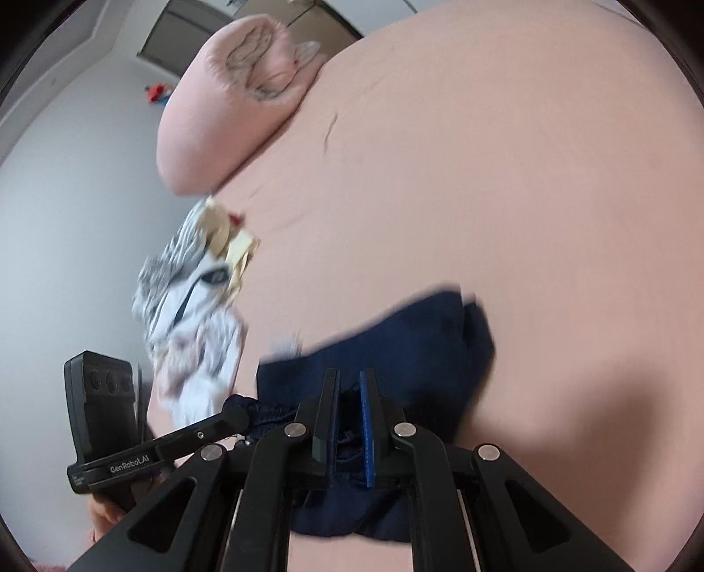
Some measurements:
1. Which is more close to camera, the spot at column 323, row 403 or the spot at column 251, row 470?
the spot at column 251, row 470
2. What's the distance from my viewpoint to the spot at column 202, row 396?
33.0 centimeters
3. Is the spot at column 410, row 137 located more distant from the camera compared to the spot at column 174, row 219? Yes or no?
no
4. What is the distance between the camera and the spot at column 319, row 117?
48.4 centimeters
5. what is distance of the spot at column 414, row 200 to the camera
22.6 centimeters
